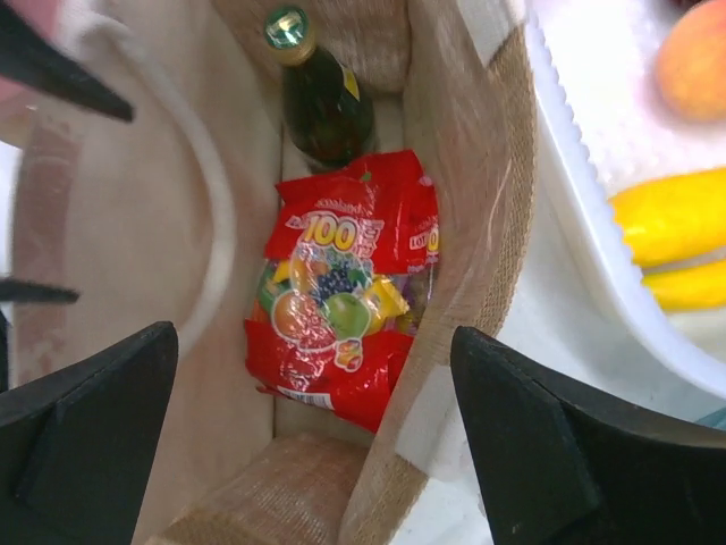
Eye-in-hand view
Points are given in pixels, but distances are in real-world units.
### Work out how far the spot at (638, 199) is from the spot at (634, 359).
Approximately 12.8 centimetres

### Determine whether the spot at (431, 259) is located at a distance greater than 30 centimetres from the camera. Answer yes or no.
Yes

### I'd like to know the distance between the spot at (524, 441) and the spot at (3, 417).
Approximately 9.2 centimetres

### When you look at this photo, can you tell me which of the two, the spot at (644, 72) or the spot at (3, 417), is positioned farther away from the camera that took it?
The spot at (644, 72)

